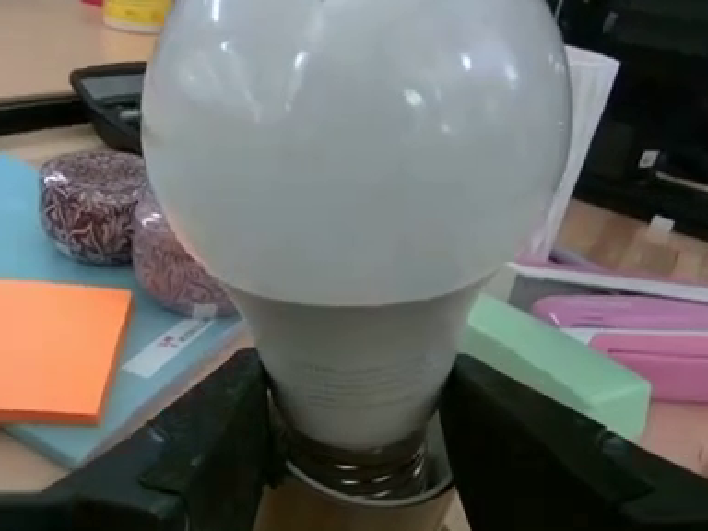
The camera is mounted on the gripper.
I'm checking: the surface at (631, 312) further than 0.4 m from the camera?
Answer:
no
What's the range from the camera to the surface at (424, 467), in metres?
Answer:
0.109
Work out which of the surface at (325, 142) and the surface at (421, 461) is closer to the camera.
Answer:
surface at (325, 142)
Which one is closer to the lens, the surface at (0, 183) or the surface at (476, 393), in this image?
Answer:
surface at (476, 393)
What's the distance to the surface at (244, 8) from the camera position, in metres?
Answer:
0.066
